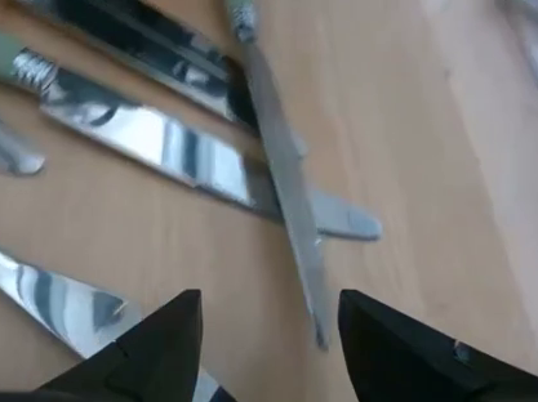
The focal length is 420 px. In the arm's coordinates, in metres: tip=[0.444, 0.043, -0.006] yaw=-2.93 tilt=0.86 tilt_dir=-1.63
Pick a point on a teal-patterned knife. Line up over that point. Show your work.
Teal-patterned knife: at (80, 311)
Where the gripper would land: (269, 305)
Gap right in the image ≈ -0.046 m
Gap up in the image ≈ -0.006 m
Image right, in the arm's axes = (cos(yaw), sin(yaw)) = (cos(-2.93), sin(-2.93)) = (-0.978, -0.210)
Image up, in the arm's axes = (-sin(yaw), cos(yaw)) = (0.210, -0.978)
Move = gap right · image right + gap up · image up = -0.046 · (-0.978, -0.210) + (-0.006) · (0.210, -0.978) = (0.044, 0.016) m
New position = tip + move = (0.444, 0.043) + (0.044, 0.016) = (0.488, 0.059) m
Distance to move = √(0.044² + 0.016²) = 0.047 m
Lined up before the move (within 0.02 m)? 0.047 ≥ 0.02, so no
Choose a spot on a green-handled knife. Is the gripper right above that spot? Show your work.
Green-handled knife: at (129, 126)
Where the gripper would land: (269, 305)
Gap right in the image ≈ -0.043 m
Gap up in the image ≈ 0.045 m
Image right, in the arm's axes = (cos(yaw), sin(yaw)) = (cos(-2.93), sin(-2.93)) = (-0.978, -0.210)
Image up, in the arm's axes = (-sin(yaw), cos(yaw)) = (0.210, -0.978)
Move = gap right · image right + gap up · image up = -0.043 · (-0.978, -0.210) + 0.045 · (0.210, -0.978) = (0.052, -0.035) m
New position = tip + move = (0.444, 0.043) + (0.052, -0.035) = (0.496, 0.008) m
Distance to move = √(0.052² + (-0.035)²) = 0.063 m
Lined up (within 0.02 m)? 0.063 ≥ 0.02, so no
